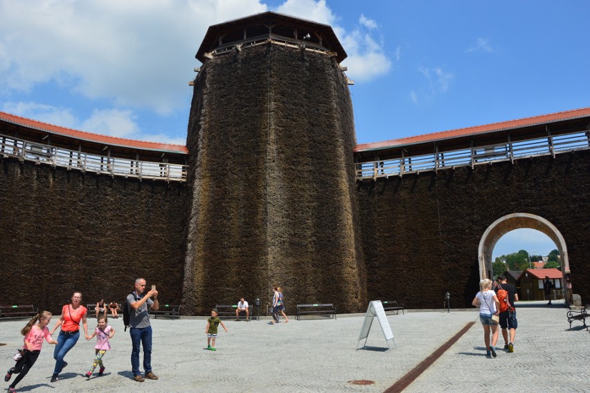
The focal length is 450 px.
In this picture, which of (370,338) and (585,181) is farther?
(585,181)

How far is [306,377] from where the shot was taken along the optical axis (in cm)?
746

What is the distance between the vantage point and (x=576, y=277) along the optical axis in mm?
22719

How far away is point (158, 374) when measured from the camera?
8039 mm

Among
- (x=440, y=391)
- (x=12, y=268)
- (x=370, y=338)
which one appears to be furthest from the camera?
(x=12, y=268)

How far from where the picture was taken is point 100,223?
2561 cm

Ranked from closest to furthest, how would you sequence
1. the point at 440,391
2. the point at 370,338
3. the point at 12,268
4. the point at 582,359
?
the point at 440,391 → the point at 582,359 → the point at 370,338 → the point at 12,268

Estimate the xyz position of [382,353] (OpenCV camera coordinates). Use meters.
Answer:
(1.93, 3.47, 9.88)

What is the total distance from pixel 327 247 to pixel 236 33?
1564 cm

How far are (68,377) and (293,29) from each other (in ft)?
84.5

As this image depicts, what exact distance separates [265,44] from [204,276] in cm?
1454

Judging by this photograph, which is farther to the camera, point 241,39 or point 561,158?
point 241,39

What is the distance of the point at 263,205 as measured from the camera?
24766 millimetres

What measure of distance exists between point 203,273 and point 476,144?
57.6 feet

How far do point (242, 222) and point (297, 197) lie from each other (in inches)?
136

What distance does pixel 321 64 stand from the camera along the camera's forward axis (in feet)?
94.2

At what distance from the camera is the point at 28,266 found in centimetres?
2250

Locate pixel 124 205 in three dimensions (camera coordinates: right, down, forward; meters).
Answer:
(-10.14, 0.53, 26.58)

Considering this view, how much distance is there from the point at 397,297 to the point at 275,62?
52.6 ft

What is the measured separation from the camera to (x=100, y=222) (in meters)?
25.6

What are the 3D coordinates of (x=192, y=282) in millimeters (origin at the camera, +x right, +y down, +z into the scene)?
(-5677, 4772, 24875)

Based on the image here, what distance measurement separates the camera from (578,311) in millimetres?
17891

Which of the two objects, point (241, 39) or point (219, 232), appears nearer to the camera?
point (219, 232)
